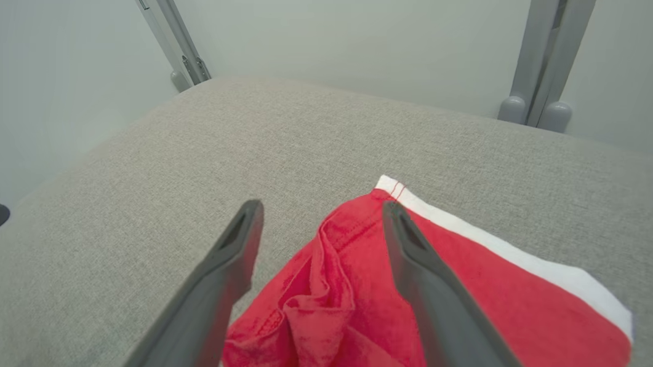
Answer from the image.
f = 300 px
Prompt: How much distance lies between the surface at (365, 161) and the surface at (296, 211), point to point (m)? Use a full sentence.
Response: The segment joining the surface at (365, 161) and the surface at (296, 211) has a length of 0.082 m.

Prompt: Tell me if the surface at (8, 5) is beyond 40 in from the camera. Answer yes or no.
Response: no

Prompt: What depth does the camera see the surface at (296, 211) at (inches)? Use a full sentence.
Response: Measured from the camera, the surface at (296, 211) is 10.3 in away.

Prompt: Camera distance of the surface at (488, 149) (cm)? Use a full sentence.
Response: The camera sees the surface at (488, 149) at a depth of 28.3 cm.

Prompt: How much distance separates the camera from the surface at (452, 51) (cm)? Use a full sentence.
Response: Seen from the camera, the surface at (452, 51) lies at a depth of 55.9 cm.

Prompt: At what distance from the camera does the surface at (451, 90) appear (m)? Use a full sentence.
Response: The camera is separated from the surface at (451, 90) by 0.611 m.

